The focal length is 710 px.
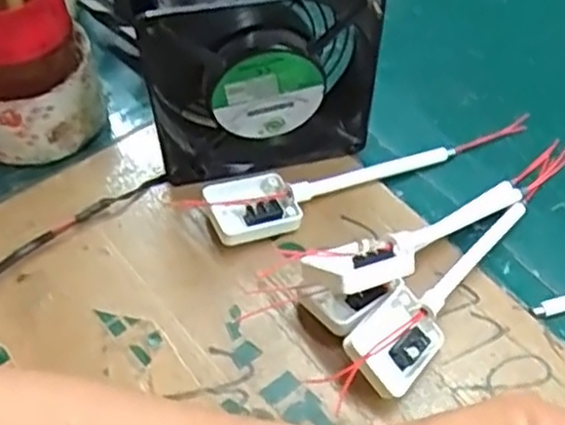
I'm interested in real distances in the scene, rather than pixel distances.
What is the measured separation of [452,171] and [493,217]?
4.5 centimetres

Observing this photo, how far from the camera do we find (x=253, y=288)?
37.7 centimetres

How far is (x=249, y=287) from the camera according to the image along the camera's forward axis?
0.379 m

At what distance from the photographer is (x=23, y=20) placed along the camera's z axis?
36.6 centimetres

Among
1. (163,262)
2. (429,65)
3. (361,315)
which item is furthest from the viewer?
(429,65)

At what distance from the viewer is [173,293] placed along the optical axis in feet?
1.272

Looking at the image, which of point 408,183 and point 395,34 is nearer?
point 408,183

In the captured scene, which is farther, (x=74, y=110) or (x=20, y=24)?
(x=74, y=110)

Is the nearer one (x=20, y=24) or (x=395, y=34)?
(x=20, y=24)

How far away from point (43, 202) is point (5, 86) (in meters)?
0.065

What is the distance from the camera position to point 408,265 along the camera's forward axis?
0.350 metres

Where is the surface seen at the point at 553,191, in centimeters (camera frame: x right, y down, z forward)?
(16.5, -1.3, 42.4)

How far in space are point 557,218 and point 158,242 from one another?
0.233 metres

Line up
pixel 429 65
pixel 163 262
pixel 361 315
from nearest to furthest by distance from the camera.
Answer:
pixel 361 315, pixel 163 262, pixel 429 65

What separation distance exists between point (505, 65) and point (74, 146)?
0.293 m

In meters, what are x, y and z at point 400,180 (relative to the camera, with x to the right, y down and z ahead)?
(0.072, -0.019, 0.429)

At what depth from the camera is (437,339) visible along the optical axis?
35.3 cm

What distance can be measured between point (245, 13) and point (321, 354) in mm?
173

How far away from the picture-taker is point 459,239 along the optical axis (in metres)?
0.397

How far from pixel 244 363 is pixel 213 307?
0.117ft

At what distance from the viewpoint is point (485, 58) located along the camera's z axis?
19.65 inches

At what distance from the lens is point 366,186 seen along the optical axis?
420 millimetres

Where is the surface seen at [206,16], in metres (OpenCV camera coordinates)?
(-0.035, -0.091, 0.341)
